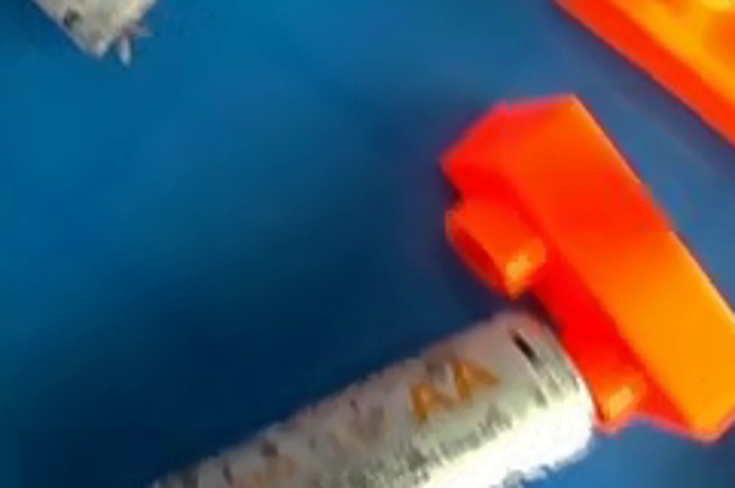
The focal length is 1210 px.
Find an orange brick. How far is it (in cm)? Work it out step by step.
Location: (608, 263)
Edge pixels: (476, 120), (714, 437)
Apparent size = √((714 - 476)² + (437 - 120)²) = 396 px
Actual size ≈ 3.5 cm
Depth = focal length × actual size / apparent size = 1210 × 3.5 / 396 = 10.7 cm
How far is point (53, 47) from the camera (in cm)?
11.1
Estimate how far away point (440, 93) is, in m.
0.12
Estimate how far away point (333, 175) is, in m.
0.12
